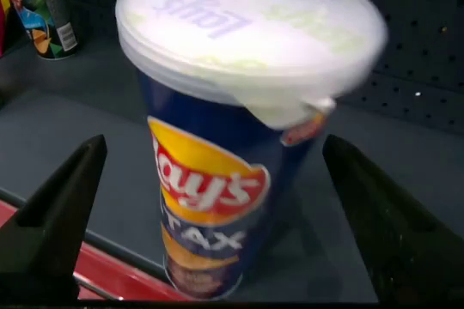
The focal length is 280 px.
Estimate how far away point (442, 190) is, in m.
0.296
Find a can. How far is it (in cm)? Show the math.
Pixel: (44, 14)
Edges: (27, 32), (70, 20)
Size in pixels = sqrt((70 - 27)^2 + (32 - 20)^2) = 45 px
True size ≈ 6.0 cm
Distance = focal length * true size / size in pixels = 280 * 6.0 / 45 = 37.3 cm
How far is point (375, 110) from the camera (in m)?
0.363
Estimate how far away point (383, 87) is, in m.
0.349
